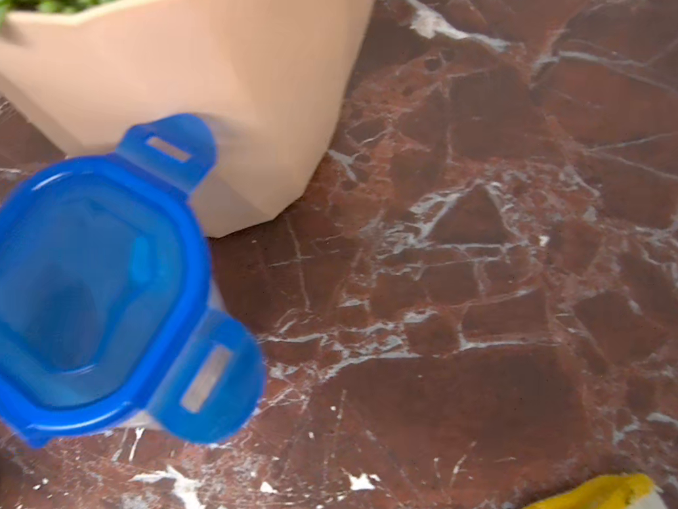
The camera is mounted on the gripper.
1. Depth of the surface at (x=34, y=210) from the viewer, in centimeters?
13.0 centimeters
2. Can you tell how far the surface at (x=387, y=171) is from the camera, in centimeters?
31.3 centimeters
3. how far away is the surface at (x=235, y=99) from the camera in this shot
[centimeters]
16.2 centimeters
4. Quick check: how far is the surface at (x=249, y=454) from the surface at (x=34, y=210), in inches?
6.8 inches
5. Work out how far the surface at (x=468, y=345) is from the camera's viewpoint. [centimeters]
27.4 centimeters
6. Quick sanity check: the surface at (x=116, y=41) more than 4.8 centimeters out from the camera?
Yes
